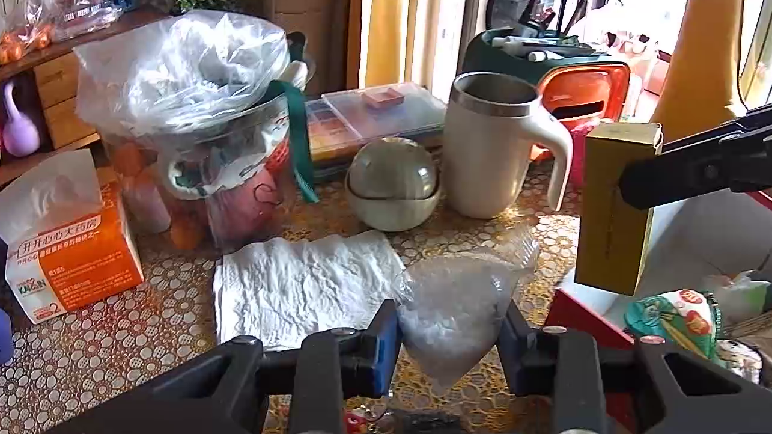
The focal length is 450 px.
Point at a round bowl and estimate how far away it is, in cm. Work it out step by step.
Position in the image: (393, 186)
Edge pixels: (390, 137), (395, 232)
Size in pixels = √((395 − 390)² + (232 − 137)²) = 95 px
Real size ≈ 8.9 cm
Distance from the camera = focal length × real size / size in pixels = 450 × 8.9 / 95 = 42.2 cm
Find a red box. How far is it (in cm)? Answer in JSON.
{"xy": [752, 283], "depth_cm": 33.4}
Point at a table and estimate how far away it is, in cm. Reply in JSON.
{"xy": [91, 344], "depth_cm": 27.7}
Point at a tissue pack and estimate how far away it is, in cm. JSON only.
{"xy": [66, 246], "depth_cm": 27.0}
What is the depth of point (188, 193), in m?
0.34
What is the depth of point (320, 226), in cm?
43.8
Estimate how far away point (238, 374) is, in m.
0.08
